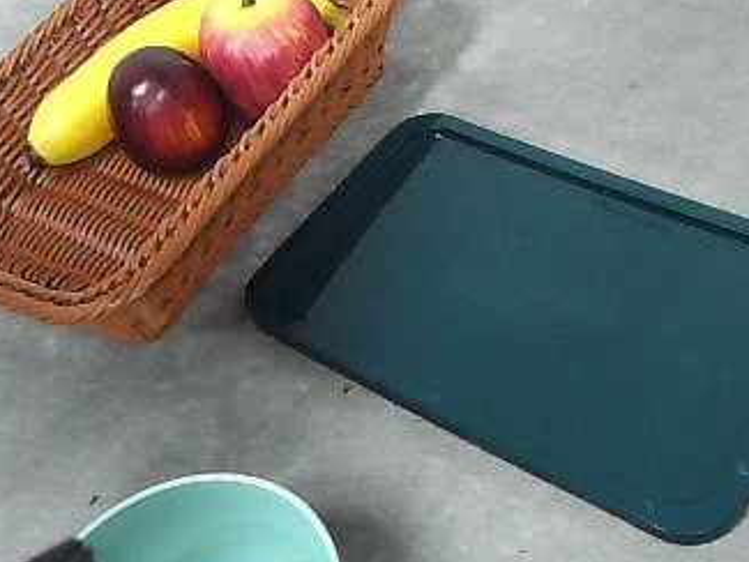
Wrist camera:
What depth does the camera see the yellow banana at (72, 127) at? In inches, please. approx. 22.4 in
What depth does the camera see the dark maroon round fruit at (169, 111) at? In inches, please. approx. 21.2 in
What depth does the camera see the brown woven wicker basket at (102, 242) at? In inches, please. approx. 21.9 in
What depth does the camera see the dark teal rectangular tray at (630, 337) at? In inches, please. approx. 18.5 in
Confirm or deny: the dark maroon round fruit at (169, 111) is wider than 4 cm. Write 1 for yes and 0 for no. 1
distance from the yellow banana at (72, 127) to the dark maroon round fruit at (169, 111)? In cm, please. approx. 6.8 cm
